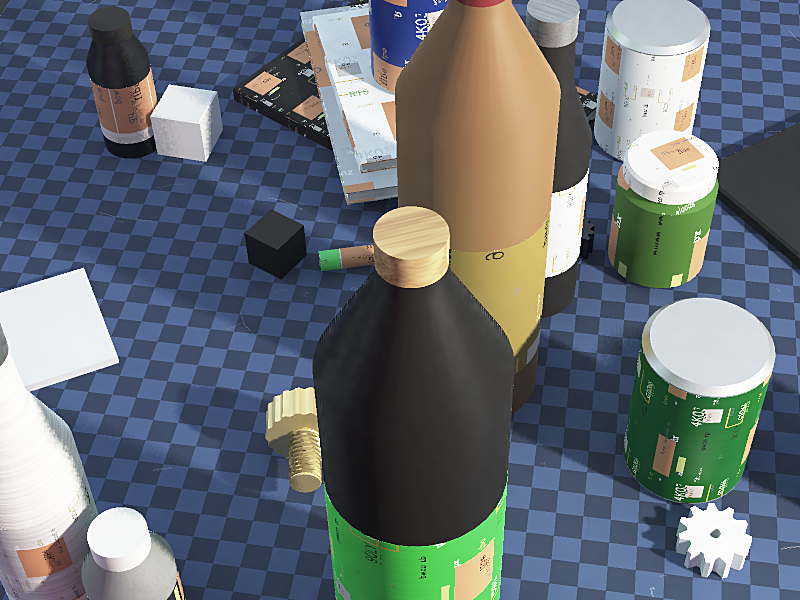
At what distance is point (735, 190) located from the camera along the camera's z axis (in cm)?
97.8

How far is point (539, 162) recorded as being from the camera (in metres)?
0.708

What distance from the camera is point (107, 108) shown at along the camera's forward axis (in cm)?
100.0

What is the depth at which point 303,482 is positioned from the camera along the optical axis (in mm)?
793

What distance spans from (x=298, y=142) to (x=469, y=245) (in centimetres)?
34.3

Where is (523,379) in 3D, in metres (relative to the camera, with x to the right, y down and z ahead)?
(0.077, 0.050, 0.840)

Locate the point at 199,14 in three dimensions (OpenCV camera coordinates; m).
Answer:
(-0.174, -0.248, 1.162)

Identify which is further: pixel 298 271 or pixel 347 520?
pixel 298 271

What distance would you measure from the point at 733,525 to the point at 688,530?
27 millimetres

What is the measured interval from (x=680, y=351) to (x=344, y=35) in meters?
0.462

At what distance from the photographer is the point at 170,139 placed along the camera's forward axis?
3.346 feet

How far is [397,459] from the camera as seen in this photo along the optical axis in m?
0.562

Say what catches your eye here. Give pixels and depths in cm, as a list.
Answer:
- cube [187,123]: 100.3 cm
- bottle [128,560]: 66.9 cm

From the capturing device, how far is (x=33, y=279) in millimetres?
947

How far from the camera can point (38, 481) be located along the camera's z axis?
2.137 feet

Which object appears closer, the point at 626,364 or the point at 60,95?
the point at 626,364

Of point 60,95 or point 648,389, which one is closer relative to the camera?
point 648,389

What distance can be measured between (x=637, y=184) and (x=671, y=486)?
20.1 cm
